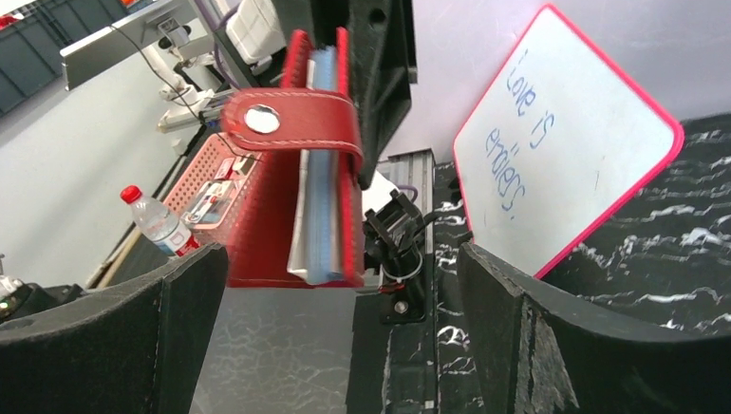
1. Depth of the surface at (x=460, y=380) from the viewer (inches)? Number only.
20.2
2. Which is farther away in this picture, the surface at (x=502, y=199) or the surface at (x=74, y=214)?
surface at (x=74, y=214)
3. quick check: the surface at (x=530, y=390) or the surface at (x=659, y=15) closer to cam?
surface at (x=530, y=390)
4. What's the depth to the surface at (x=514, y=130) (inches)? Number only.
24.4
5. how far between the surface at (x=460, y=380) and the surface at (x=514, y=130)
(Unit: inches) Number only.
14.3
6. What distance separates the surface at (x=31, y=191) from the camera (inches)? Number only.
79.4
